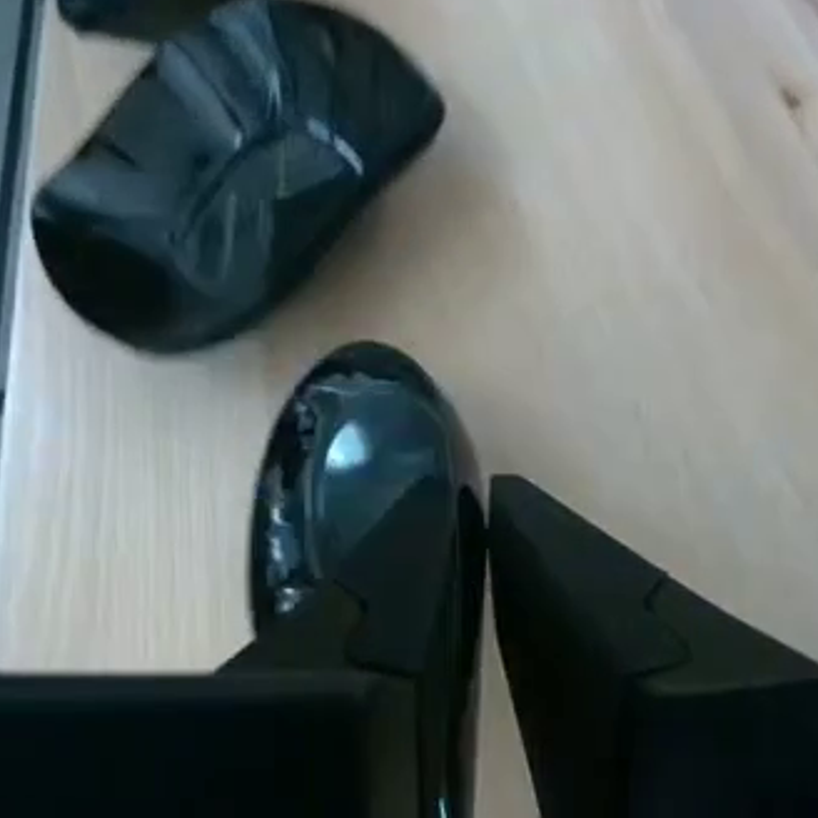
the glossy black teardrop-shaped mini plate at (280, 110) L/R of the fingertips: Left.
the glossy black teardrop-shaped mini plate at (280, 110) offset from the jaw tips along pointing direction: 0.07 m.
